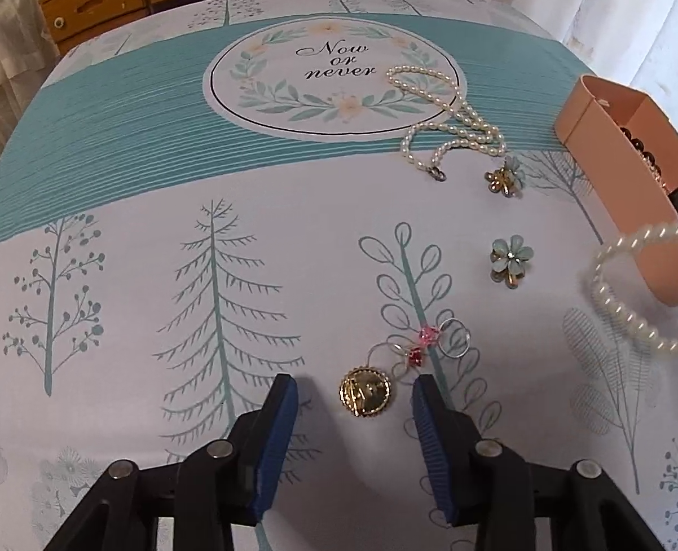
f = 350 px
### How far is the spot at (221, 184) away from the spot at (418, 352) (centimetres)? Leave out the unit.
13.0

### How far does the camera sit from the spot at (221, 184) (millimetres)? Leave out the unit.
174

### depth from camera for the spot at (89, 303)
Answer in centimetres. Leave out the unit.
14.2

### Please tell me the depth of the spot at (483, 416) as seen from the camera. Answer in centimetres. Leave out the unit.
12.5

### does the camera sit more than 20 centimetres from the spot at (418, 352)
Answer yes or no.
No

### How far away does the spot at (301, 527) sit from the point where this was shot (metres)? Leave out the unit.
0.105

